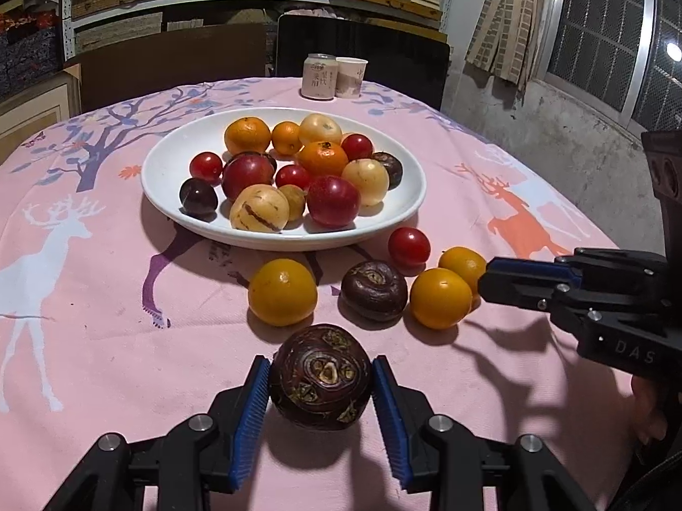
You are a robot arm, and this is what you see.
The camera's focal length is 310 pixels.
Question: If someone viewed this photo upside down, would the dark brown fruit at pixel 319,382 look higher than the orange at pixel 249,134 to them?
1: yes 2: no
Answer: 1

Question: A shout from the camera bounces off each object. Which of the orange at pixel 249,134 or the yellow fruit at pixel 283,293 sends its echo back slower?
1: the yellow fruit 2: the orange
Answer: 2

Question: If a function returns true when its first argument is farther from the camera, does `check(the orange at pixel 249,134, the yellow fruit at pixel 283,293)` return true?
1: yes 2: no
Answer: 1

